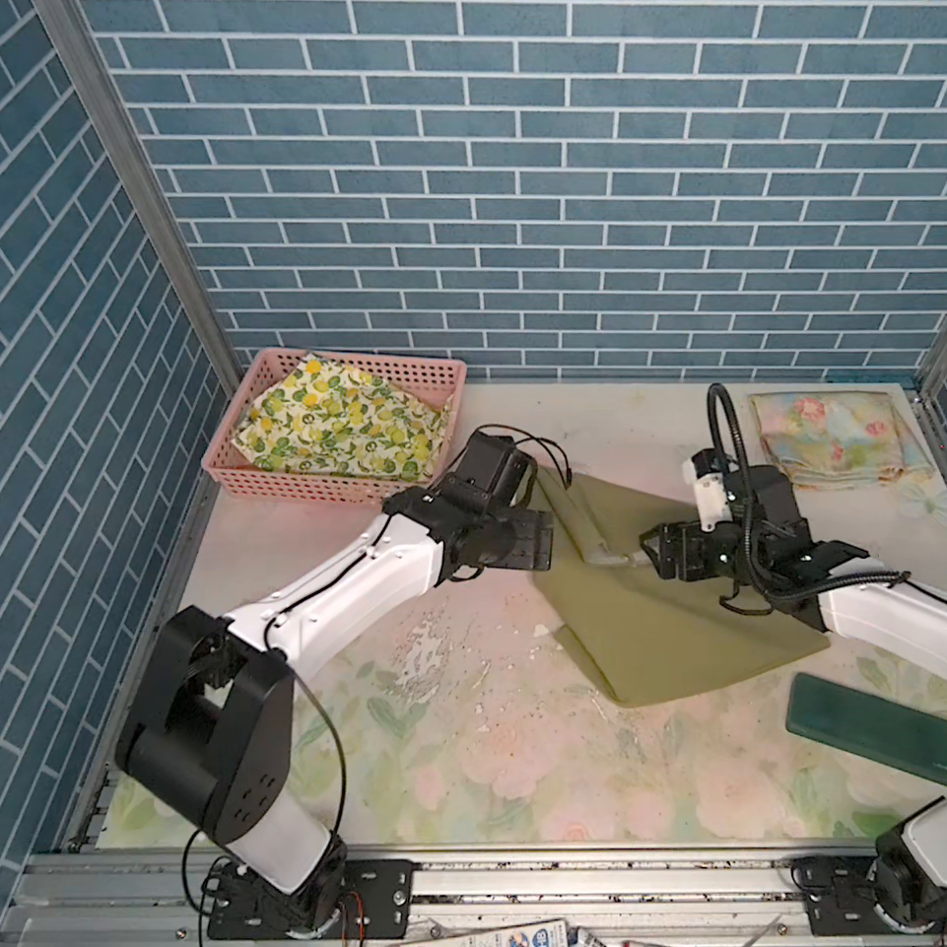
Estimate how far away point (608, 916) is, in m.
0.745
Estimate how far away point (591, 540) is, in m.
0.973
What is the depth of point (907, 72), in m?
0.887
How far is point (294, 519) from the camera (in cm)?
105.8
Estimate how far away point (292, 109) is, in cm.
91.7
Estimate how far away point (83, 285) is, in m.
0.876
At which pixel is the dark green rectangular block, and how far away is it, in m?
(849, 719), 0.874 m
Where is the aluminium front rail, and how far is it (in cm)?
(722, 942), 73.7 cm
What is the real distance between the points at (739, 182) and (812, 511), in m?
0.485
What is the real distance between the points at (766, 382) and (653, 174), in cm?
43.4
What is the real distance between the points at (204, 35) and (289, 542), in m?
0.651
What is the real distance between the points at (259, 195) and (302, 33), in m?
0.234
